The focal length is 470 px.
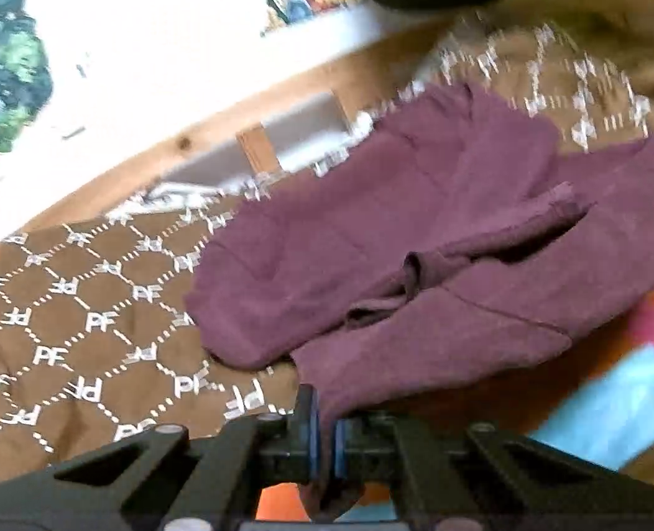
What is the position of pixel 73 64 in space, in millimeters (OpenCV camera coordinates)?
(-442, -358, 659)

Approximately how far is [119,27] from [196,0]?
14.6 centimetres

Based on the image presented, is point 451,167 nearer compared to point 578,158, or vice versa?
point 578,158

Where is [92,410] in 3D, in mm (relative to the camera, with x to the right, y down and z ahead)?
(-200, 122, 339)

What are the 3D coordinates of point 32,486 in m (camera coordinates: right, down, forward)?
(-0.051, 0.038, 0.060)

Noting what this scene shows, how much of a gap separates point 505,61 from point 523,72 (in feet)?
0.11

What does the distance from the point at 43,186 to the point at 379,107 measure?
24.81 inches

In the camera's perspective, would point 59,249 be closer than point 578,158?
No

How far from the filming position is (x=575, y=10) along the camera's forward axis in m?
0.60

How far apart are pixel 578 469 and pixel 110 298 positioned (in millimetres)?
507

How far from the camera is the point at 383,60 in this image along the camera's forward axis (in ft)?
2.59

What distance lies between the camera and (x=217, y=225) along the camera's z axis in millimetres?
606

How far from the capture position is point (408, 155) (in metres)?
0.58

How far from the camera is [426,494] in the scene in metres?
0.07

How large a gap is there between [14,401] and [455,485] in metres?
0.40

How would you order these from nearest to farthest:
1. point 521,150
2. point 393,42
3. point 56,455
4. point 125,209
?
point 56,455 → point 521,150 → point 125,209 → point 393,42

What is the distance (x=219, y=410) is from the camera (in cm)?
34.5

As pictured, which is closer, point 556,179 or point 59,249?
point 556,179

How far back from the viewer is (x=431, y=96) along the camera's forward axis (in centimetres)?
62.0

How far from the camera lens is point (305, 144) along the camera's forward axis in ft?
2.67

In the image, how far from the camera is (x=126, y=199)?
70.2cm

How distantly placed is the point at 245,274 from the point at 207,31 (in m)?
0.51

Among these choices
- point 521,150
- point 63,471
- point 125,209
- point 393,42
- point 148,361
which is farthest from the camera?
point 393,42
